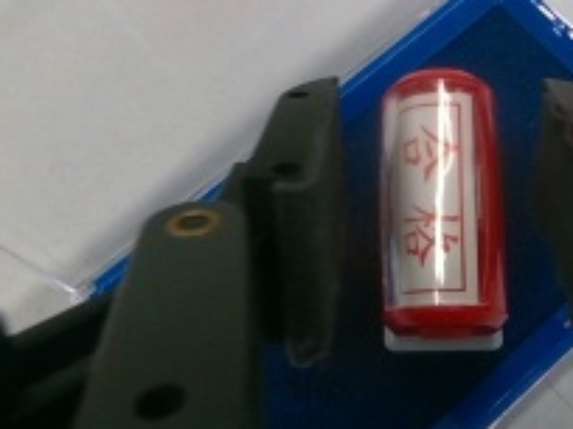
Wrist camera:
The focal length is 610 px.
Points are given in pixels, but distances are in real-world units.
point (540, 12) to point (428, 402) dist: 0.10 m
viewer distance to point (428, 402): 0.13 m
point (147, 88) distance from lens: 0.18 m
